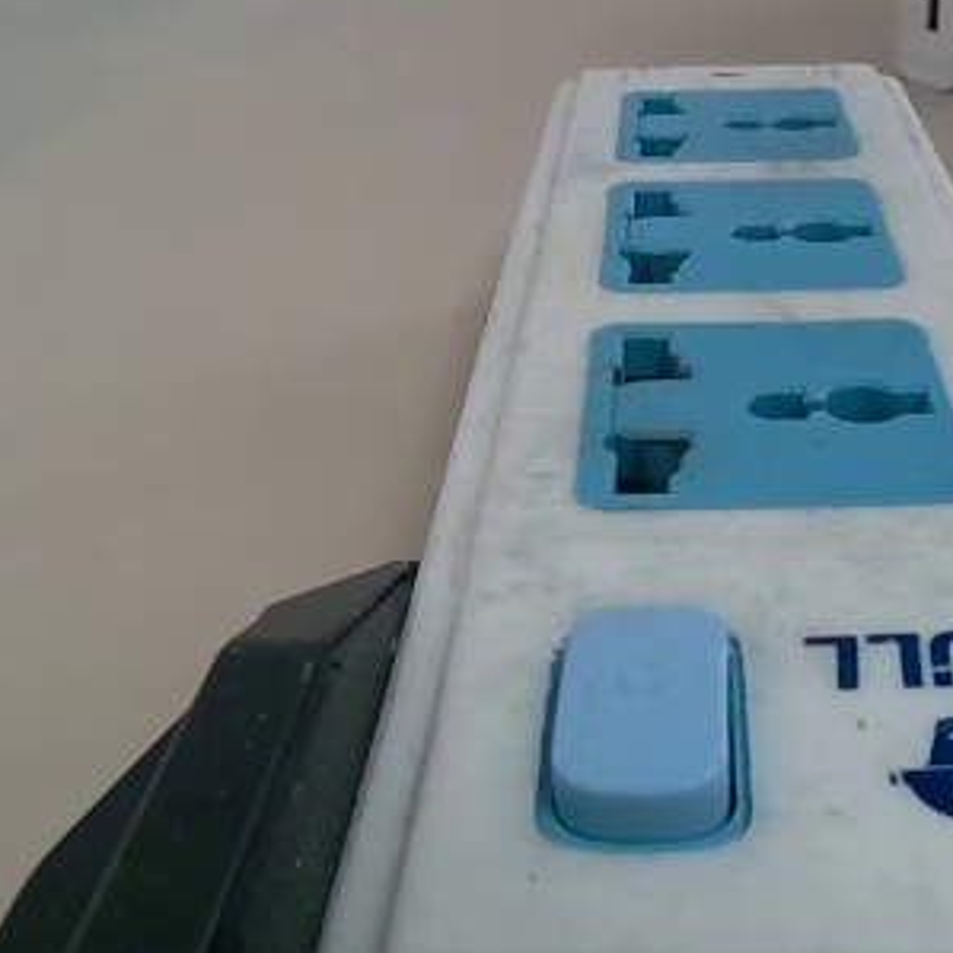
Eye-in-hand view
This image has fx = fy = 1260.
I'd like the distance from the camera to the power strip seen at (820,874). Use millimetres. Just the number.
69
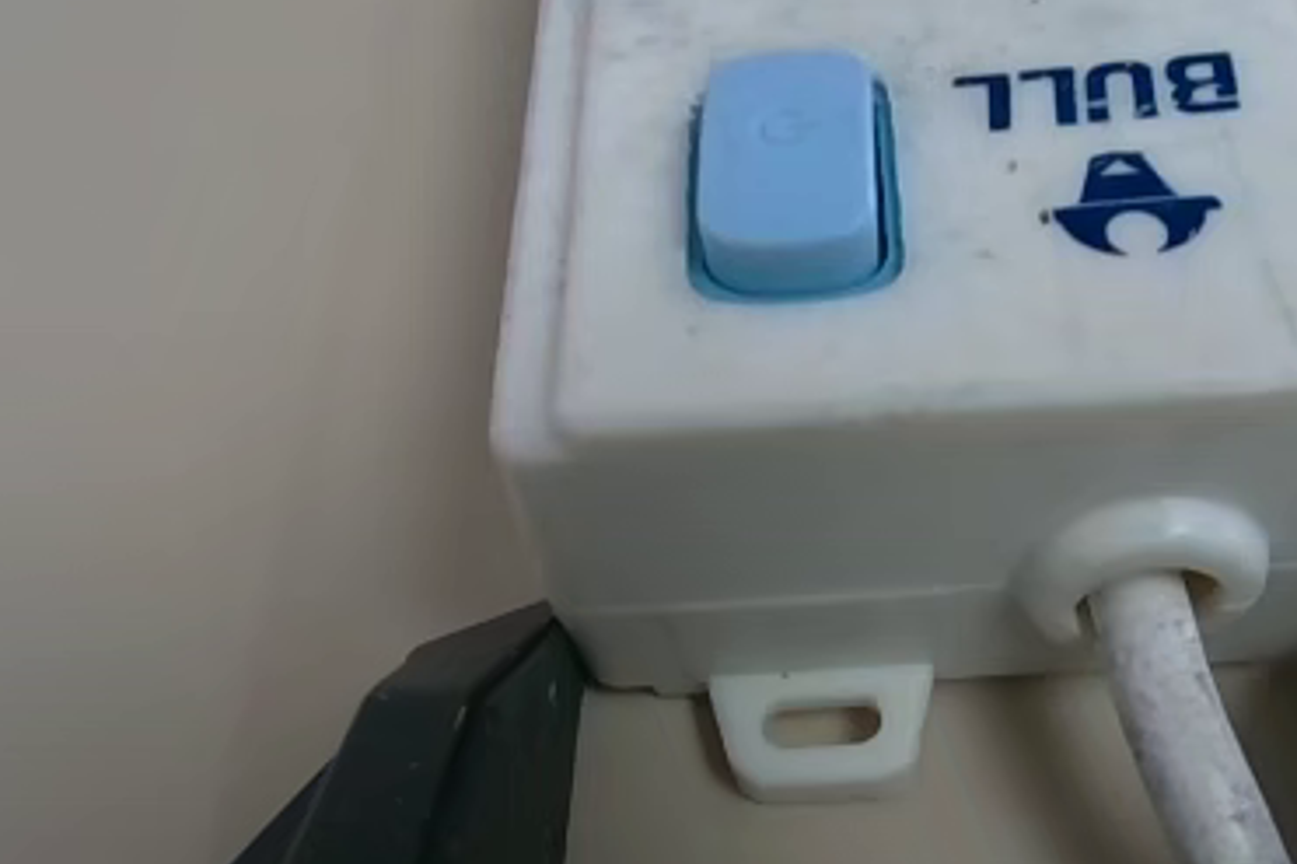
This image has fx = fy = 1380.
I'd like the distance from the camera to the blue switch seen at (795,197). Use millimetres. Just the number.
84
